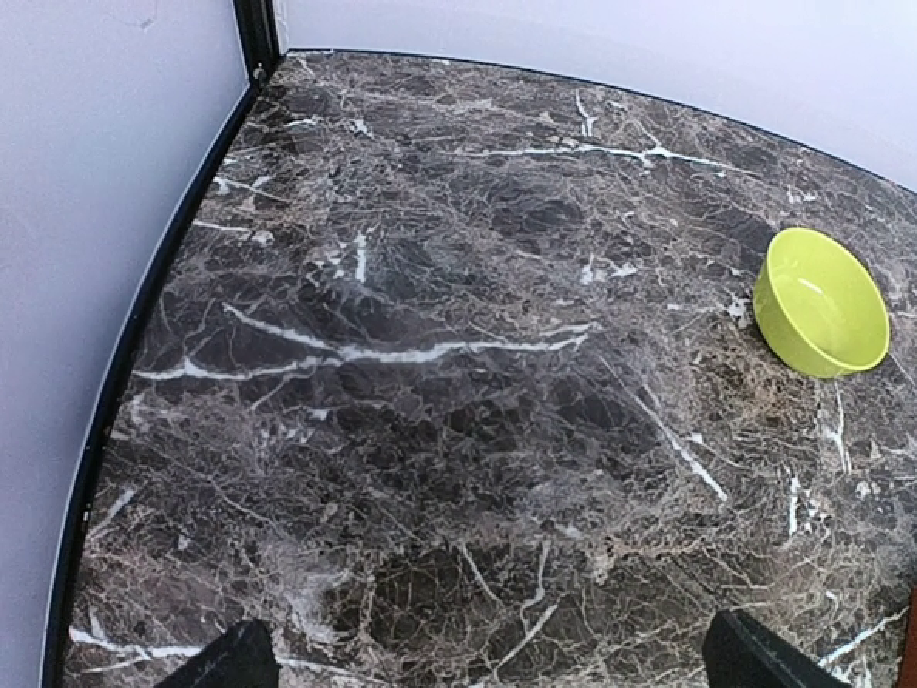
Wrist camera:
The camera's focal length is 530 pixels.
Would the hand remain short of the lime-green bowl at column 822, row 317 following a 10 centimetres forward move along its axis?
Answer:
Yes.
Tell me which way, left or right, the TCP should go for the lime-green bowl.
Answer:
From what I can see, right.
